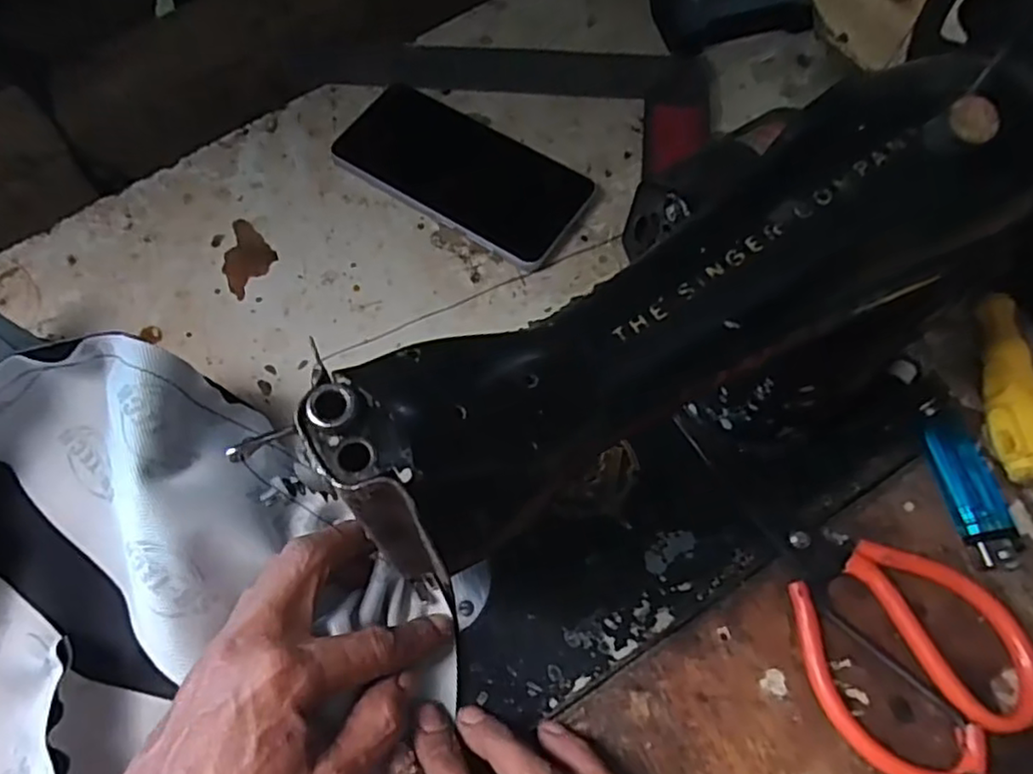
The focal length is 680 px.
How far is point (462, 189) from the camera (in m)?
0.439
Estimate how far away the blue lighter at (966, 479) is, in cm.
35.0
